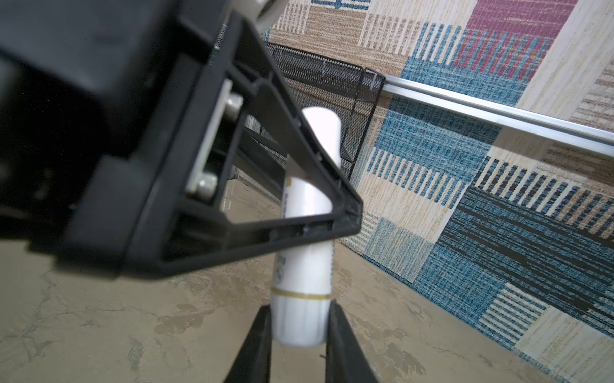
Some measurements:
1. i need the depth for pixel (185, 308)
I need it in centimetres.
Approx. 32.2 centimetres
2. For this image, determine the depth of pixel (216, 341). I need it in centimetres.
Approx. 29.8 centimetres
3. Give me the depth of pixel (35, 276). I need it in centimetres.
Approx. 29.3 centimetres
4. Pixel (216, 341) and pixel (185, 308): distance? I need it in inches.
Approx. 2.6 inches
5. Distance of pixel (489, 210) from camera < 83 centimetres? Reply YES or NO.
YES
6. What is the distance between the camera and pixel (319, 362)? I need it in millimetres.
Approx. 318 millimetres
